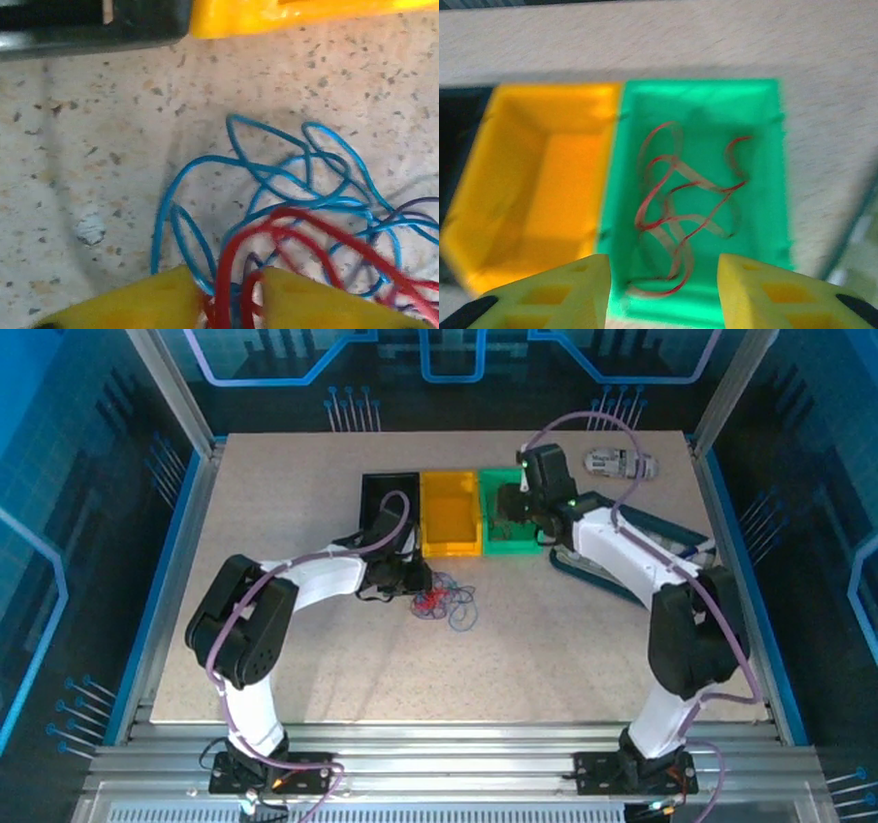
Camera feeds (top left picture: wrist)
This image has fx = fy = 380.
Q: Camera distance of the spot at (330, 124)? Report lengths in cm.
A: 12.4 centimetres
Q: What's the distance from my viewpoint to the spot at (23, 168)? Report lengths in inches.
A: 3.7 inches
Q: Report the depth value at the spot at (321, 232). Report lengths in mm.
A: 127 millimetres
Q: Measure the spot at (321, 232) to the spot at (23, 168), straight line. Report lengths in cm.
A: 9.2 centimetres
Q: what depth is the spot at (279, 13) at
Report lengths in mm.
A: 74 millimetres
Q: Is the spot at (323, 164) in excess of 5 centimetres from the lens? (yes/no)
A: yes
